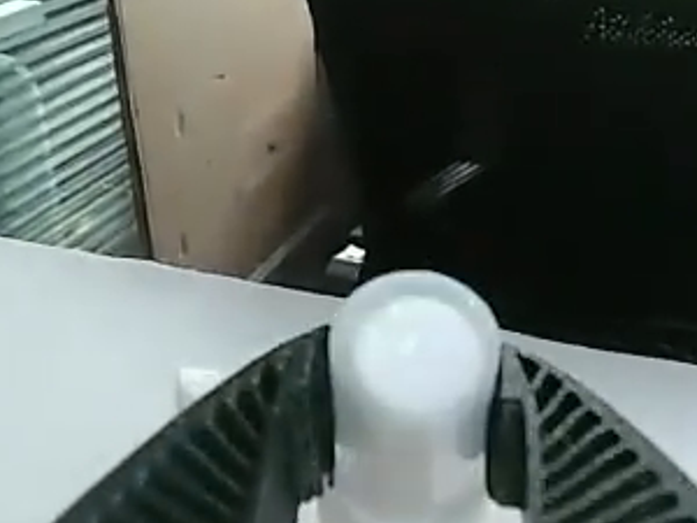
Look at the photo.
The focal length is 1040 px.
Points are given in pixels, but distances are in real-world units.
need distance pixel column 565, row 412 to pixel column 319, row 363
Straight line: 3.2 centimeters.
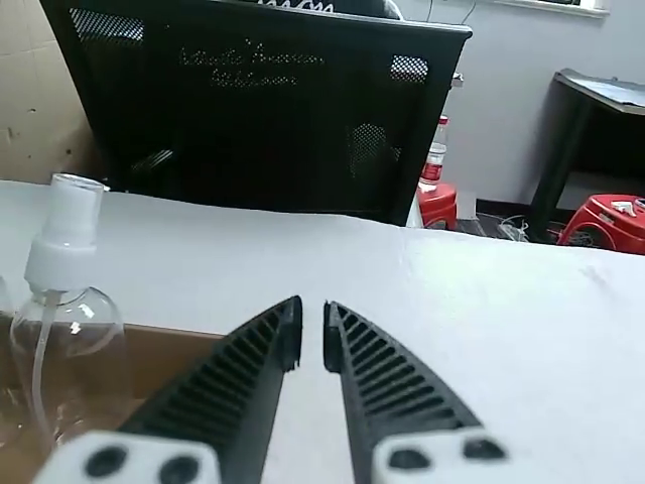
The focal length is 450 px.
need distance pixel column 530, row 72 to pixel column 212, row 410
Straight line: 218.9 centimeters.
